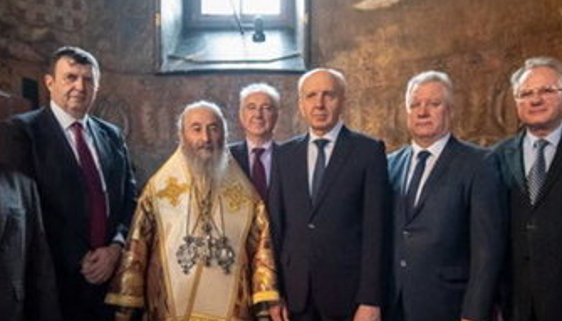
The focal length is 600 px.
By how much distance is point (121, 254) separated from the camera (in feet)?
9.49

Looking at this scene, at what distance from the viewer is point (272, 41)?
8248 mm

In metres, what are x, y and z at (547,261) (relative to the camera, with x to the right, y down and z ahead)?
(1.15, 0.44, 2.57)

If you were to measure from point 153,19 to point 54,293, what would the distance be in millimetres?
6002

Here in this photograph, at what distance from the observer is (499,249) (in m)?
2.59

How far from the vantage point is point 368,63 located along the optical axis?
7370 millimetres

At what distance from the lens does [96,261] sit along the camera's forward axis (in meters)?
2.82

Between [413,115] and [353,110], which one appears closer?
[413,115]

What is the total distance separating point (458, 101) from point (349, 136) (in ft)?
12.9

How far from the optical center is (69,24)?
7718mm

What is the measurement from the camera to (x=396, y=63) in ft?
23.3

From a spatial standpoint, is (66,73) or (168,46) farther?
(168,46)

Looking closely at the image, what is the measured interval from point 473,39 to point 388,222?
4.12 meters

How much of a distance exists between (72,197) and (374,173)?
4.76 feet

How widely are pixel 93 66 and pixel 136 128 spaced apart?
4819 mm

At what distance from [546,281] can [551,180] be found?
435 millimetres

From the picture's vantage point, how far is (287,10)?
28.1ft

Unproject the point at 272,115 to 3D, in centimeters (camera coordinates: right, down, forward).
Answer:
(-5, -23, 317)

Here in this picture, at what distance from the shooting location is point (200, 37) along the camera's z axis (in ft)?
28.0

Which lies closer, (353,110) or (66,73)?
(66,73)

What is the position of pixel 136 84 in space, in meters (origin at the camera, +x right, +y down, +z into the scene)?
(-1.88, -0.96, 7.80)
